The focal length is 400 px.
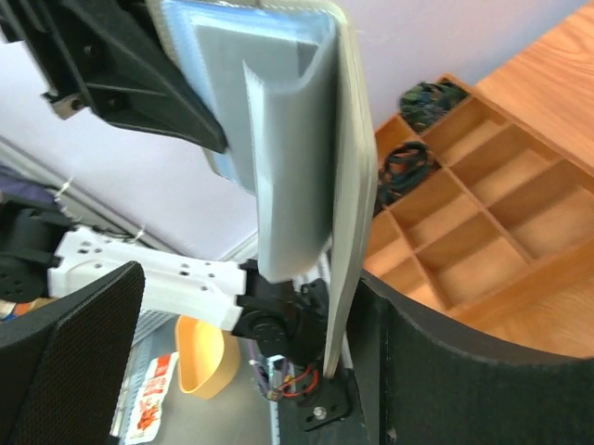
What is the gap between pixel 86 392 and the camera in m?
0.096

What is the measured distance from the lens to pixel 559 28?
56.7 cm

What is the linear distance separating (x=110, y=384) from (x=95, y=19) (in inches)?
5.73

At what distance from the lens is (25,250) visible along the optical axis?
35.1cm

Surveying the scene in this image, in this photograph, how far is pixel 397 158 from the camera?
505mm

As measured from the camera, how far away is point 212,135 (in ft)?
0.602

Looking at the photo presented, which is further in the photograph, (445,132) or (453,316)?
(445,132)

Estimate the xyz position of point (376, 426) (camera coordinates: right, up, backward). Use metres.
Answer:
(0.021, -0.055, -0.109)

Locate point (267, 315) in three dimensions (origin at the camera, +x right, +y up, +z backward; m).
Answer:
(-0.032, -0.098, -0.420)

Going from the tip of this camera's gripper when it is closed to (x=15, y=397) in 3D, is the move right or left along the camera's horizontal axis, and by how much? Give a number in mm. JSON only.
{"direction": "left", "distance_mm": 30}

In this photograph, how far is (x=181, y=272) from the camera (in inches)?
16.06

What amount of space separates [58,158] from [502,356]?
0.750m

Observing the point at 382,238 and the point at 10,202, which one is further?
the point at 382,238

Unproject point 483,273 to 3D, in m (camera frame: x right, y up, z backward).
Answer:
(0.190, -0.053, -0.431)

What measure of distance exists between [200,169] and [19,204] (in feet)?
1.142

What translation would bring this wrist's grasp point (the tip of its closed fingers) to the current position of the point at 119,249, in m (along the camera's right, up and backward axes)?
(-0.164, -0.010, -0.251)

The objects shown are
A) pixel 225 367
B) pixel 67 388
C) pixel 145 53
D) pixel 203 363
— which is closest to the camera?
pixel 67 388

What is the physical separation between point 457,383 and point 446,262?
0.414 meters

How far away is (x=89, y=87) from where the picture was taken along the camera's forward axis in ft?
0.623

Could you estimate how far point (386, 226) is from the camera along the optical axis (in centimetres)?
52.3

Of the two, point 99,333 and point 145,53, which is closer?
point 99,333

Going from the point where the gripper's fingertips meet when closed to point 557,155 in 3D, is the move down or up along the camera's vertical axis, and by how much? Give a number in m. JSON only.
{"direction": "up", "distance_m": 0.084}

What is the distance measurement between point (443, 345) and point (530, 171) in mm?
456

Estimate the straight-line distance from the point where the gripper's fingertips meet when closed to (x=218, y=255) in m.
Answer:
0.704

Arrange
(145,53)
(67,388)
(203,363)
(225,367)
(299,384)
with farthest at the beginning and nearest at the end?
1. (203,363)
2. (225,367)
3. (299,384)
4. (145,53)
5. (67,388)

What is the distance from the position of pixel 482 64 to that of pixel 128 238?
67.3 centimetres

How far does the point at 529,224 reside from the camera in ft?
1.406
